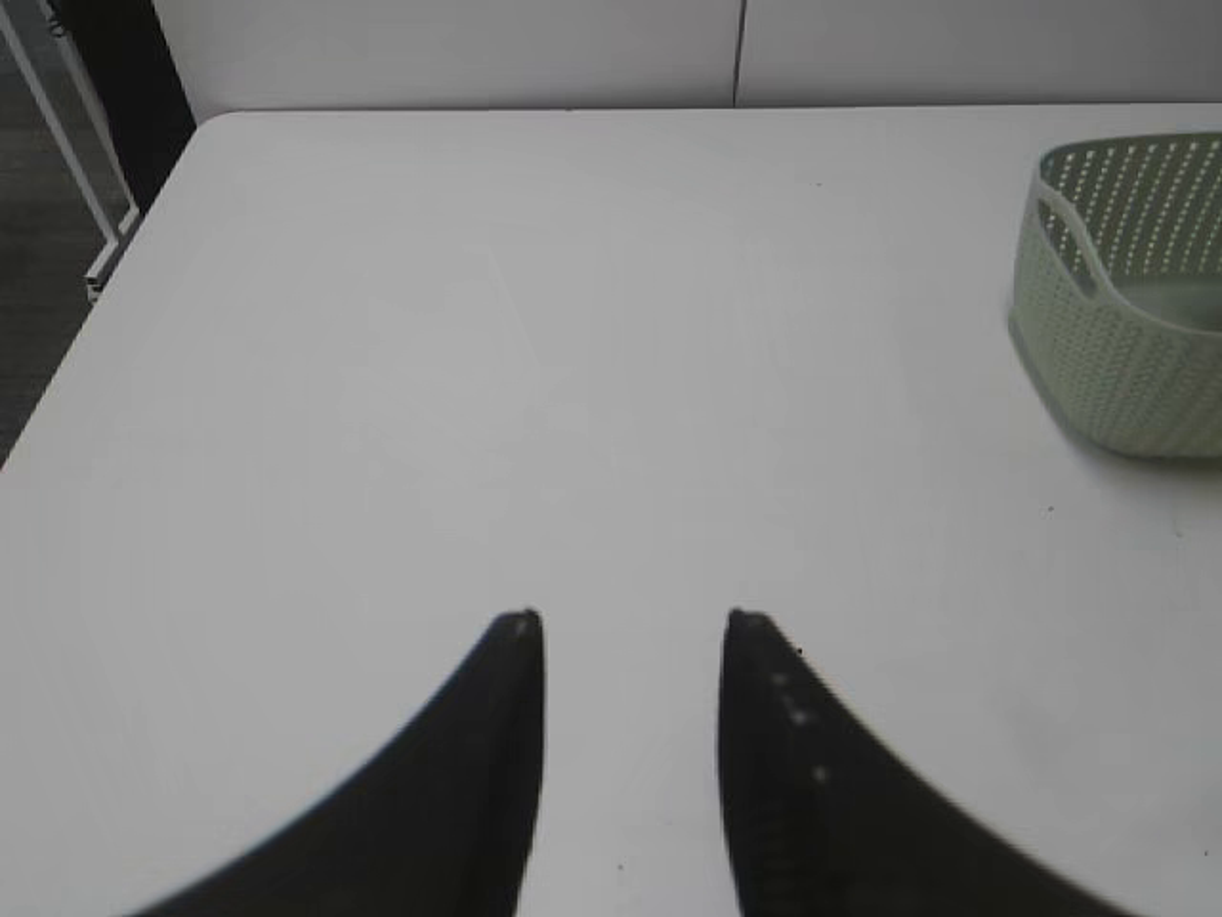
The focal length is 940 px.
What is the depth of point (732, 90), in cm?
66.8
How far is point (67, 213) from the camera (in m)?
1.808
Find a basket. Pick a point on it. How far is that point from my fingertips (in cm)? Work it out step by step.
Where the fingertips would meet: pixel (632, 704), depth ≈ 12.0 cm
Basket: pixel (1127, 365), depth ≈ 39.5 cm
Forward = object depth - fingertip depth = 39.5 - 12.0 = 27.5 cm
Right of the fingertips ≈ 21.2 cm
Down from the fingertips ≈ -6.1 cm
Total distance = sqrt(forward^2 + right^2 + down^2) = sqrt(27.5^2 + 21.2^2 + (-6.1)^2) = 35.3 cm
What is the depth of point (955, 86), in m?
0.665
